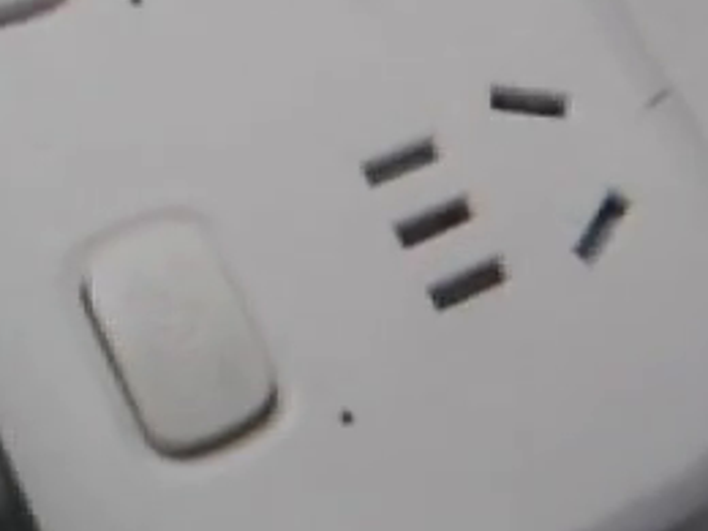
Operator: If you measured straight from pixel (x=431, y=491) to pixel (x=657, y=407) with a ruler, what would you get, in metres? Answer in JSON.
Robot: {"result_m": 0.020}
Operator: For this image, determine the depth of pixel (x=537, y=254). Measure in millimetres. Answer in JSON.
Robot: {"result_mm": 115}
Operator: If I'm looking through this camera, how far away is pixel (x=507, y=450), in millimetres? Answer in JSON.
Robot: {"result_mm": 108}
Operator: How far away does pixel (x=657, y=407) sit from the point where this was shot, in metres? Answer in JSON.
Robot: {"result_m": 0.109}
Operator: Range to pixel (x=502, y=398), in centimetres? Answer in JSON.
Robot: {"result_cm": 11.0}
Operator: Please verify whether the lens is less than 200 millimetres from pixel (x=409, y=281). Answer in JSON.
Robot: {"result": true}
